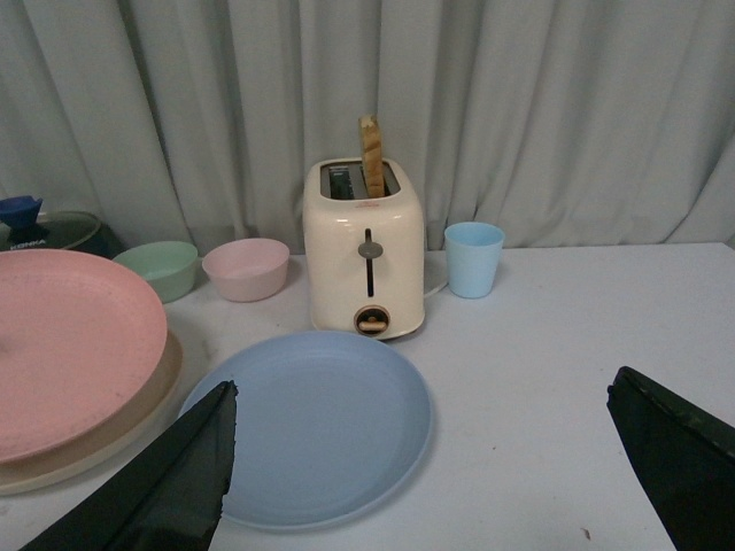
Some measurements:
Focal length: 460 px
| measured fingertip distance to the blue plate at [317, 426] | 347 mm. |
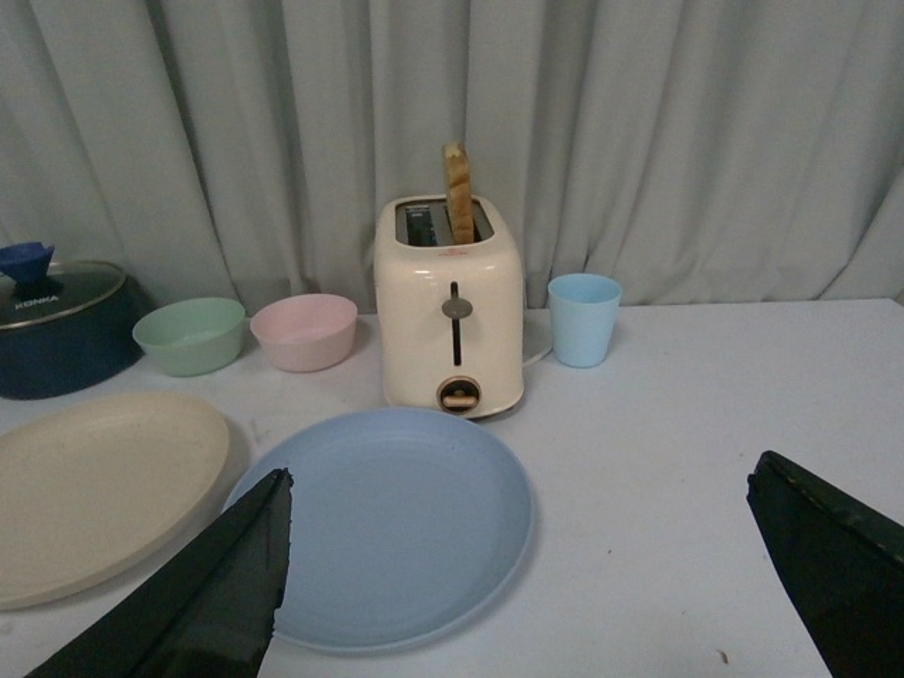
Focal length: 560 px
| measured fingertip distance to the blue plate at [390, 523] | 347 mm. |
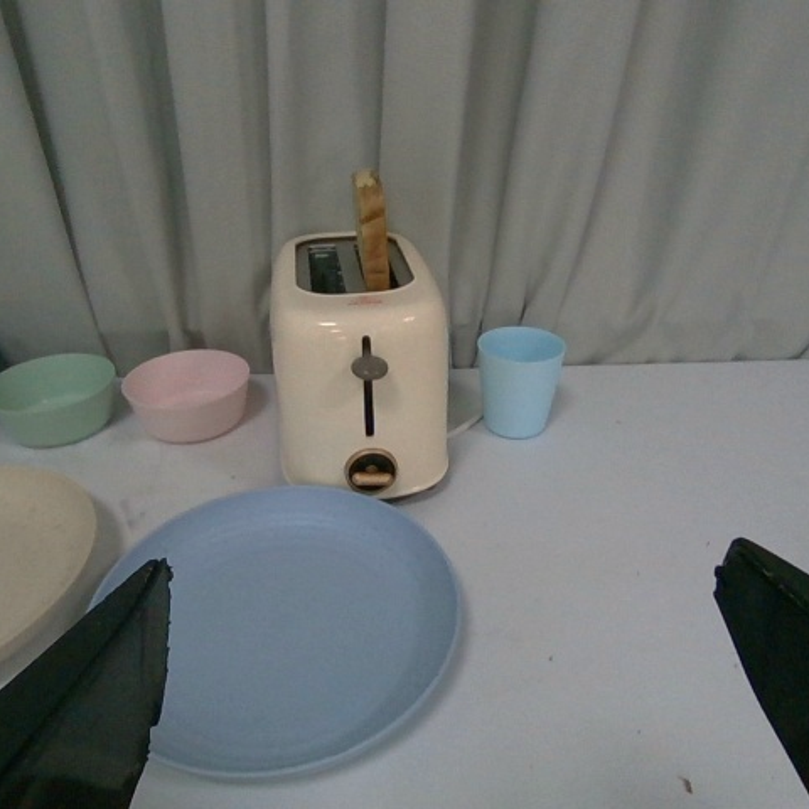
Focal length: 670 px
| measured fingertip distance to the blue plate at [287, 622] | 348 mm. |
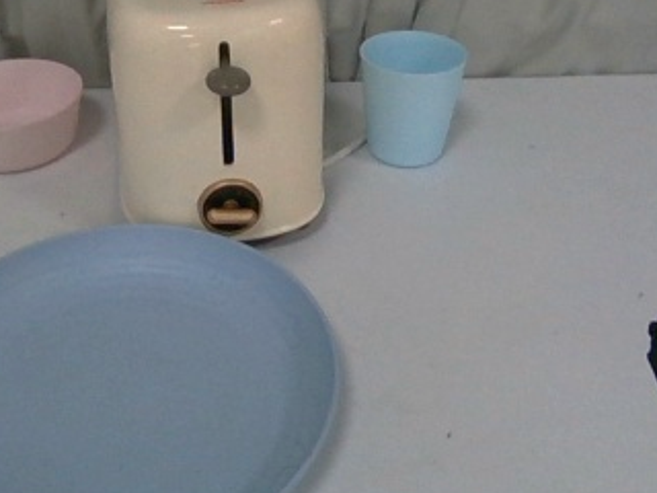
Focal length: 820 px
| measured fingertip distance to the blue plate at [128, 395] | 347 mm. |
